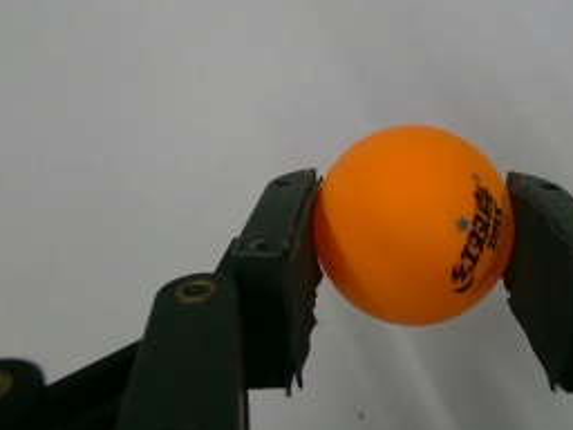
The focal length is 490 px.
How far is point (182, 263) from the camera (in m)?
0.171
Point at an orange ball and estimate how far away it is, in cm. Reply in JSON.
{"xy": [412, 222], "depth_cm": 8.0}
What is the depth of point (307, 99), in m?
0.193
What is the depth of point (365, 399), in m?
0.155
